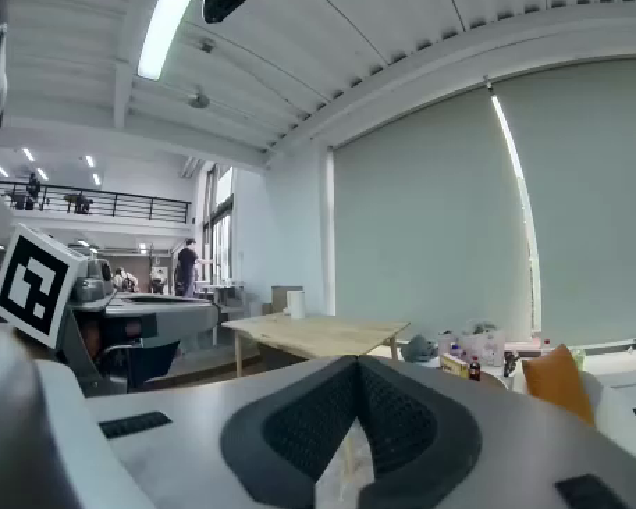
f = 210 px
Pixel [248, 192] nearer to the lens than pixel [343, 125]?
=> no
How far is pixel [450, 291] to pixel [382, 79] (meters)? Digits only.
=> 1.94
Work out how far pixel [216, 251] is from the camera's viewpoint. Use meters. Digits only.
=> 5.93
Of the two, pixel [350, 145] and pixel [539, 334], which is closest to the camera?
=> pixel [539, 334]
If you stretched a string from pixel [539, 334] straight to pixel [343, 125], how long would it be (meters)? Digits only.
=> 2.57
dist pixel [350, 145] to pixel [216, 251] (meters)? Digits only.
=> 5.07
